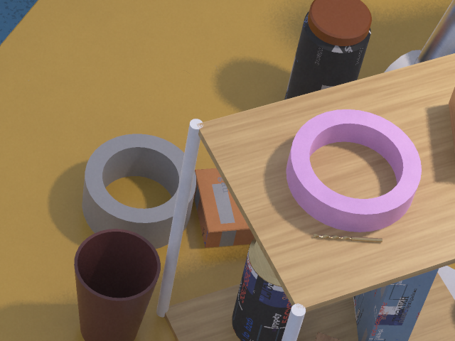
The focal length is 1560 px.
Input: What is the depth value of point (210, 221)? Give it in centimetres.
Output: ~154 cm
Input: Point (426, 325) is how far from the camera? Give it in centimetres.
Output: ~152 cm
Input: Which is farther out, the jar at (330, 46) or point (433, 219)?
Output: the jar at (330, 46)
Input: Give me the range from the camera to point (202, 155). Give it in centimetres.
Output: ~162 cm
Input: Please estimate how far point (433, 219) lies from the jar at (330, 46). Give it in centimetres.
Output: ~36 cm
Input: By how much does the camera's distance to point (265, 99) exceed its distance to point (431, 277)? Give it in centimetres.
Output: ~30 cm
Input: Tell me how far into the scene point (86, 211) sits, measured from the camera. Give it in centimetres.
Output: ~154 cm
